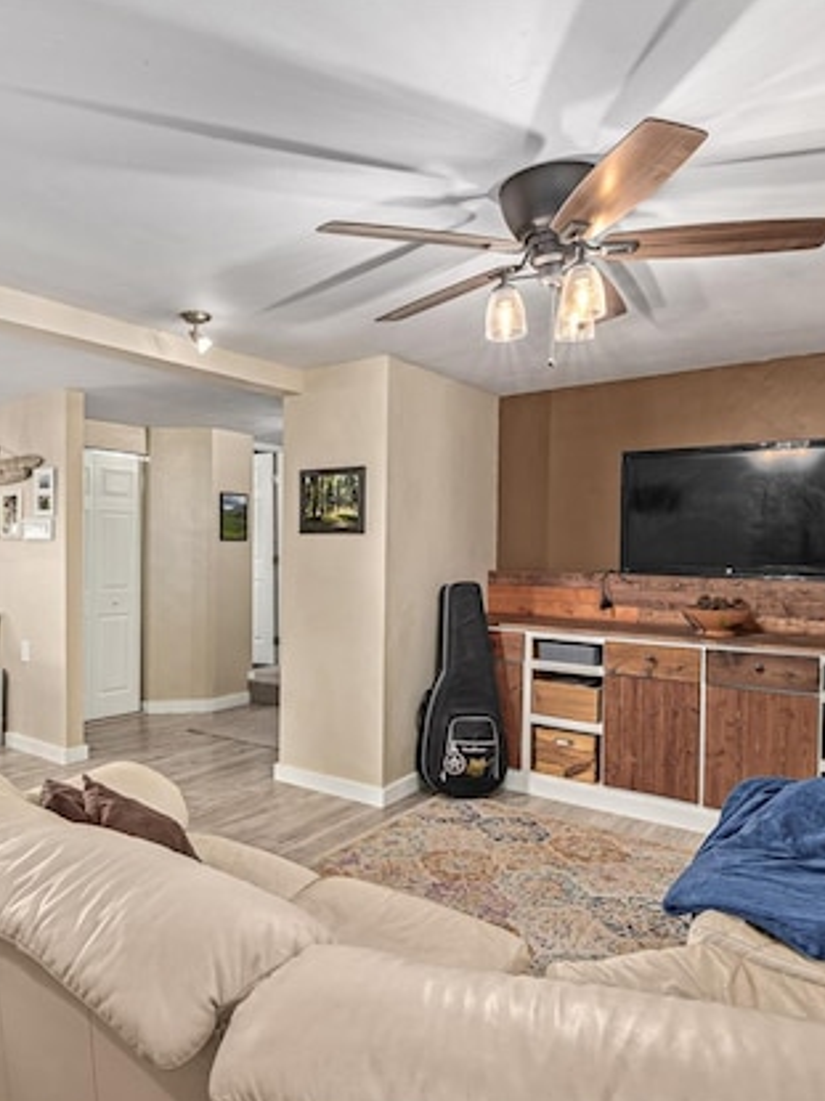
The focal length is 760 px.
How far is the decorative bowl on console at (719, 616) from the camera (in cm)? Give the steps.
Edge pixels: (683, 614), (754, 614)
Real size ≈ 36.3 cm
Size in pixels = 754 - 683 = 71 px
Depth = focal length × real size / size in pixels = 760 × 36.3 / 71 = 388.6 cm
